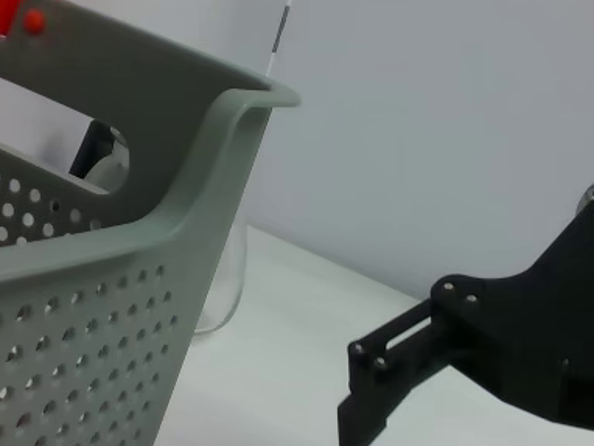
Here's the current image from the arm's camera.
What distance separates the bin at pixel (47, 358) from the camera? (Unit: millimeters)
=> About 221 mm
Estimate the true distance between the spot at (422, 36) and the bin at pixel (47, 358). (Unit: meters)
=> About 0.645 m
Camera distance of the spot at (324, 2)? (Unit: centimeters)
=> About 83.8 cm
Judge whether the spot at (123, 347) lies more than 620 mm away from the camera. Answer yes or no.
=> No
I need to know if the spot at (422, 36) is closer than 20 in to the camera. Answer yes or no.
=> No
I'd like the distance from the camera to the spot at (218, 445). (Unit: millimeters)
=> About 458 mm
